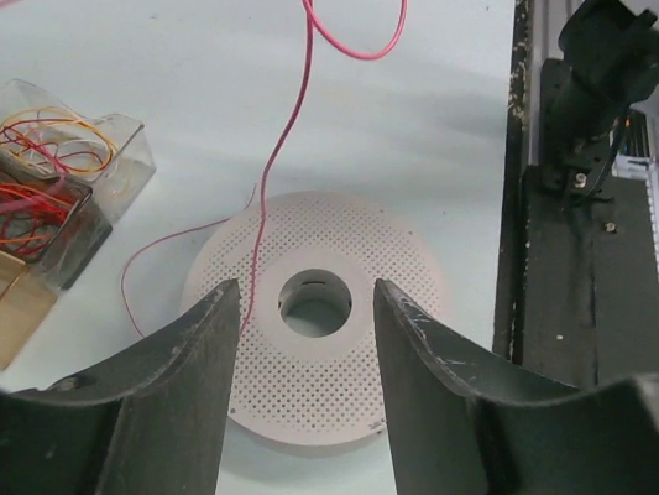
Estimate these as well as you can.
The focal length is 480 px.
<question>So how far away from us is the spot at column 296, row 285 in this picture?</question>
<answer>The distance between the lens and the spot at column 296, row 285 is 38.7 cm.</answer>
<question>So how far away from us is the spot at column 344, row 227 in this picture?</question>
<answer>The distance between the lens and the spot at column 344, row 227 is 39.5 cm.</answer>
<question>So how far away from us is the spot at column 523, row 47 in this picture?</question>
<answer>The distance between the lens and the spot at column 523, row 47 is 61.5 cm.</answer>
<question>So how far away from us is the spot at column 430, row 84 in this picture?</question>
<answer>The distance between the lens and the spot at column 430, row 84 is 57.2 cm.</answer>
<question>So how far away from us is the spot at column 177, row 199 in this picture?</question>
<answer>The distance between the lens and the spot at column 177, row 199 is 48.1 cm.</answer>
<question>So how far away from us is the spot at column 484, row 293 in this picture?</question>
<answer>The distance between the lens and the spot at column 484, row 293 is 44.3 cm.</answer>
<question>What distance is the spot at column 110, row 259 from the camera at?</question>
<answer>The depth at the spot at column 110, row 259 is 44.7 cm.</answer>
<question>Let me check the distance from the spot at column 110, row 259 to the spot at column 430, row 84.</question>
<answer>The vector from the spot at column 110, row 259 to the spot at column 430, row 84 has a length of 40.5 cm.</answer>
